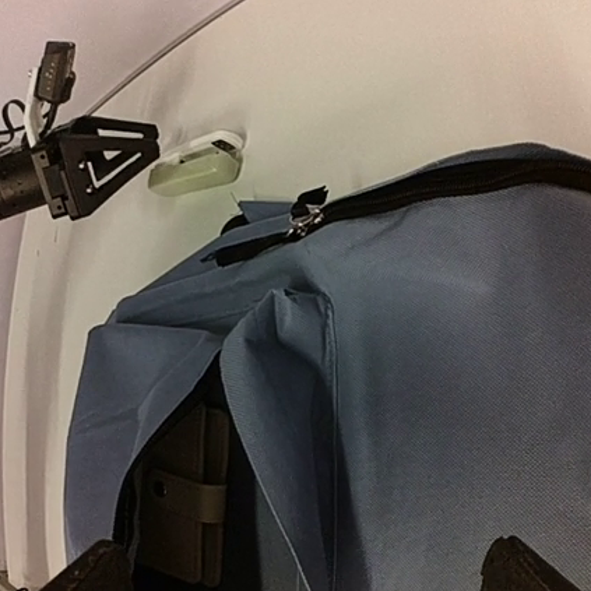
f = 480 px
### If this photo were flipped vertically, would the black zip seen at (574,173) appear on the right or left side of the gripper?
right

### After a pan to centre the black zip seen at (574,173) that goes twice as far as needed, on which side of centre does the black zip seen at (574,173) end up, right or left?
left

